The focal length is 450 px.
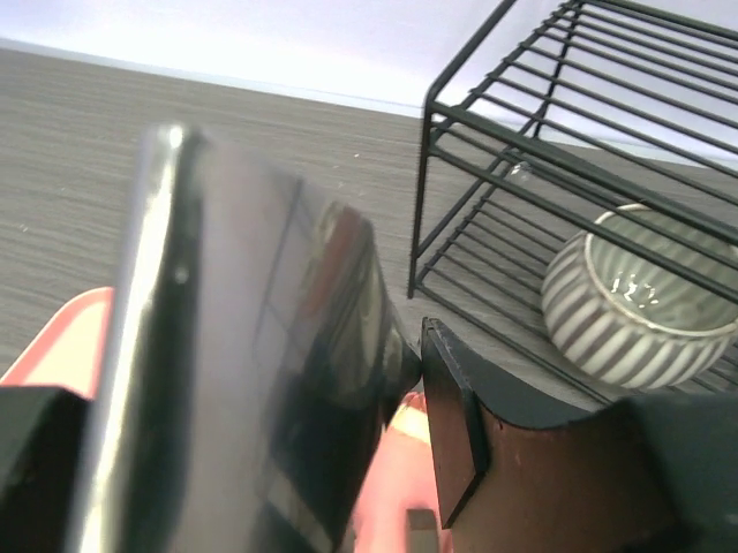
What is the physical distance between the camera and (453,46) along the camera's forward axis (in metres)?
0.42

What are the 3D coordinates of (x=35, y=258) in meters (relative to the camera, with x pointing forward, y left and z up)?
(0.366, 0.275, 0.014)

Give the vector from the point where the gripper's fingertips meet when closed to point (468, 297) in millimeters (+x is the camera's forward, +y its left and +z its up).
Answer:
(183, -75, 2)

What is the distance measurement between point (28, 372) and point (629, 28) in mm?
468

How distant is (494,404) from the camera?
77mm

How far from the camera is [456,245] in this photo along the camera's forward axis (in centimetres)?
35.7

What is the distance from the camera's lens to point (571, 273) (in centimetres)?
24.8

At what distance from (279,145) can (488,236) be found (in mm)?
216

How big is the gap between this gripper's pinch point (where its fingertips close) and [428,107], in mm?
107

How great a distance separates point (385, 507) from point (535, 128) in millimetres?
351

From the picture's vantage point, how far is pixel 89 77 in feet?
1.65

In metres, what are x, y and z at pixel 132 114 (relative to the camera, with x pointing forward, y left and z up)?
(0.464, 0.248, 0.167)

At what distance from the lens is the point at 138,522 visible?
4.9 centimetres

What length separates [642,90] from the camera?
0.34 meters

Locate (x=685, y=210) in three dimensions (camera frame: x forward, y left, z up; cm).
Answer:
(15.9, -11.2, 2.3)

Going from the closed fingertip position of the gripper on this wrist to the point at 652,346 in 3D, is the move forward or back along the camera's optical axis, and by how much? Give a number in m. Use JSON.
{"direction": "forward", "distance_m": 0.072}

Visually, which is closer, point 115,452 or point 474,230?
point 115,452

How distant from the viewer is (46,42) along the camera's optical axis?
56.2 cm

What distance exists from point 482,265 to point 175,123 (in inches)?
13.21

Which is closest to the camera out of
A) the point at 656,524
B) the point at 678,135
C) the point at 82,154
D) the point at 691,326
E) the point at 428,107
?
the point at 656,524

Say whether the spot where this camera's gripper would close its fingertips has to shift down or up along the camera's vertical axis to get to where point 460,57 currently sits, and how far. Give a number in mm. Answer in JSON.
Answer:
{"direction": "up", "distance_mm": 115}

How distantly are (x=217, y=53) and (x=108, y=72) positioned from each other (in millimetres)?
127

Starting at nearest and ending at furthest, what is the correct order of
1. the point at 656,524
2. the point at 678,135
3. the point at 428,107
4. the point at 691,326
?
1. the point at 656,524
2. the point at 428,107
3. the point at 691,326
4. the point at 678,135

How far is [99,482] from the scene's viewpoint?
0.139ft

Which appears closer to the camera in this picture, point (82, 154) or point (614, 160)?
point (614, 160)

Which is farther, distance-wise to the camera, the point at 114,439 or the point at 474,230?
the point at 474,230

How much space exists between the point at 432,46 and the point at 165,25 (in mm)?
299
